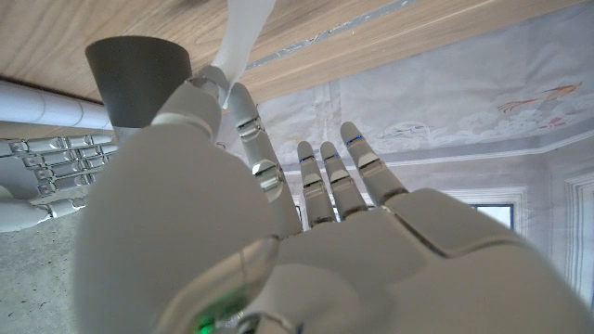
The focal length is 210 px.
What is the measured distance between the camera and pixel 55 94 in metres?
0.244

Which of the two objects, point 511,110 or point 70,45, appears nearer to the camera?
point 70,45

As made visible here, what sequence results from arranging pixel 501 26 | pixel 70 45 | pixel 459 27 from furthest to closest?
1. pixel 501 26
2. pixel 459 27
3. pixel 70 45

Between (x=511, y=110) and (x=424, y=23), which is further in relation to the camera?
(x=511, y=110)

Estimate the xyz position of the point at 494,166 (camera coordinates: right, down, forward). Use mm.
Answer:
(402, -11, 411)

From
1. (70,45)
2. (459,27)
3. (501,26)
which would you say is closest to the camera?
(70,45)

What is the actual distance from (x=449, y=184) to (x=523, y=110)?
0.561 ft

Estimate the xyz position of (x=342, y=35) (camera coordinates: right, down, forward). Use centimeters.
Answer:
(6.4, -16.2, 26.6)

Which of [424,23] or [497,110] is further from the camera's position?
[497,110]

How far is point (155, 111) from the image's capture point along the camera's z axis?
0.195 metres

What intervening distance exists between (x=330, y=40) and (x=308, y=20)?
0.226 ft

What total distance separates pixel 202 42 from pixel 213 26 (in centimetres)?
2.9

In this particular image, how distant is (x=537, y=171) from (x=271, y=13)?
0.540 meters

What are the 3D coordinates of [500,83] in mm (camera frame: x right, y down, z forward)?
(398, -157, 395)

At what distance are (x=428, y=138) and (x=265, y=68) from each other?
1.198 ft

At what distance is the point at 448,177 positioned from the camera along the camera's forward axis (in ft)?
1.440

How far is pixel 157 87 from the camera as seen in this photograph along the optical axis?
0.194m

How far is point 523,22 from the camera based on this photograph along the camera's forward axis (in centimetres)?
37.0

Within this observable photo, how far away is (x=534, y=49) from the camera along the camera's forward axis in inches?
14.64

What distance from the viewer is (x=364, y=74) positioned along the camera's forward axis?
47.9 cm

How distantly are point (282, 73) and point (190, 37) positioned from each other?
195mm

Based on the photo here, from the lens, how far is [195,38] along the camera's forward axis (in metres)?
0.201

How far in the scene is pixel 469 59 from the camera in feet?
1.334
